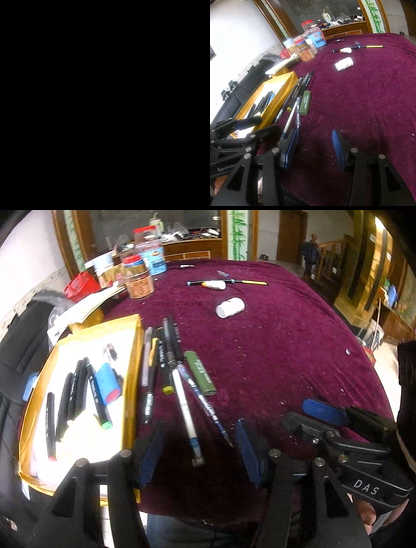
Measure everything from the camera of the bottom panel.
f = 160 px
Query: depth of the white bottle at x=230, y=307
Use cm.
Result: roughly 29.2 cm
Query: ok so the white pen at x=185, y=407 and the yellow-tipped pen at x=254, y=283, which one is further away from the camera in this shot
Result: the yellow-tipped pen
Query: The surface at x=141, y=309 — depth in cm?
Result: roughly 36.4 cm
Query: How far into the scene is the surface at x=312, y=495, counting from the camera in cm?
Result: roughly 4.5 cm
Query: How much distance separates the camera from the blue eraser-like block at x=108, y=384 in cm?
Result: roughly 19.7 cm
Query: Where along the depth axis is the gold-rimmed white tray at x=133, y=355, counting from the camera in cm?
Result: roughly 22.1 cm
